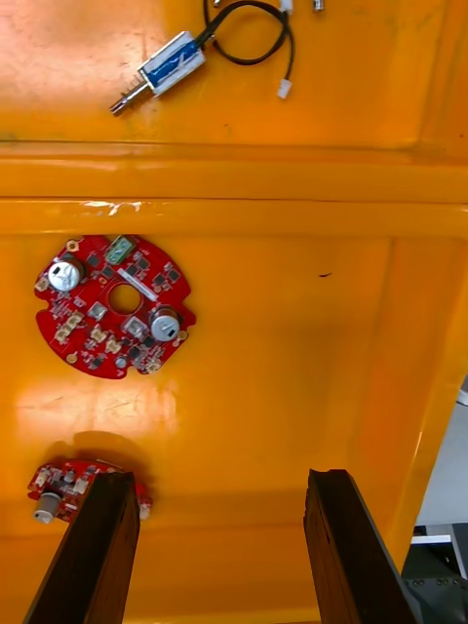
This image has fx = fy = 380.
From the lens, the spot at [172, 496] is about 12.2 inches away.
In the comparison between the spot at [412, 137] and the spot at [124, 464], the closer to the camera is the spot at [412, 137].
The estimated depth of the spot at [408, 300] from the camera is 8.9 inches.
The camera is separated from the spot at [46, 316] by 9.0 inches.
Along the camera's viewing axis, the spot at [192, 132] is 8.1 inches out.
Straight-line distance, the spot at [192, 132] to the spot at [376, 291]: 6.0 inches.
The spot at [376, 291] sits 9.9 inches from the camera.
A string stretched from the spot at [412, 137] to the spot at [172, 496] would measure 12.1 inches.
